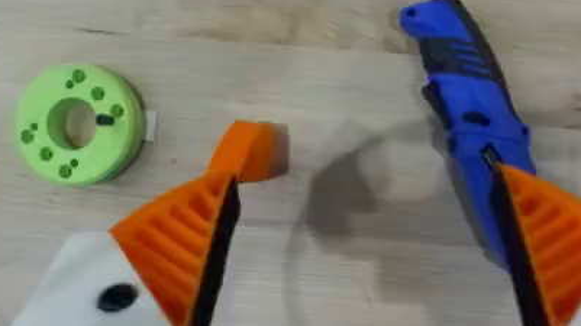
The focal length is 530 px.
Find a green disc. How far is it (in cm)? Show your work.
Pixel: (68, 86)
Edges: (16, 125), (144, 125)
Apparent span = 144 − 16 = 128 px
True span ≈ 9.0 cm
Distance from the camera = focal length × true span / apparent span = 530 × 9.0 / 128 = 37.3 cm
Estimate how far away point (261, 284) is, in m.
0.392
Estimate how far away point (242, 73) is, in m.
0.396
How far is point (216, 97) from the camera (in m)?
0.396
